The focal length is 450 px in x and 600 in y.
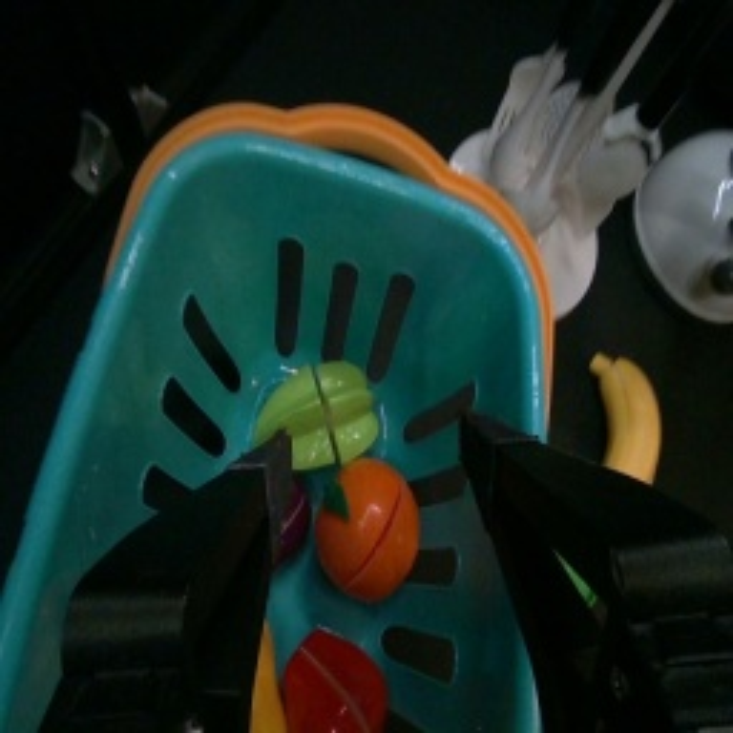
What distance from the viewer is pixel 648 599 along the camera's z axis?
0.071 metres

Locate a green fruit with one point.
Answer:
[322, 416]

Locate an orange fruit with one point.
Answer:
(367, 534)

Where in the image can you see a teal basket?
(201, 316)

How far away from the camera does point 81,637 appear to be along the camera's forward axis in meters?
0.069

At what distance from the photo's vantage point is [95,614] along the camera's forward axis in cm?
7.0

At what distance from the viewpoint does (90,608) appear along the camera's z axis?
0.229 feet
